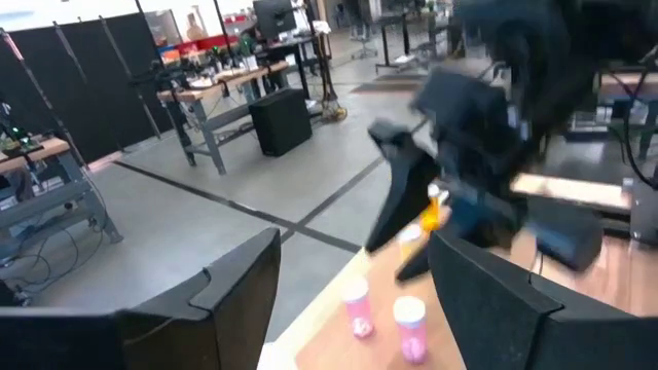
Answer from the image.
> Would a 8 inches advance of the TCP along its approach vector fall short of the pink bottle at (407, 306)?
Nope
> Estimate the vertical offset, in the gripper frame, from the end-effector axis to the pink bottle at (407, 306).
Down 5.4 inches
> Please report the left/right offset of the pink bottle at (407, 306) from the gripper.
Right 2.2 inches
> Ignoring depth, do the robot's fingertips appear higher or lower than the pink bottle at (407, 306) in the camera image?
Higher
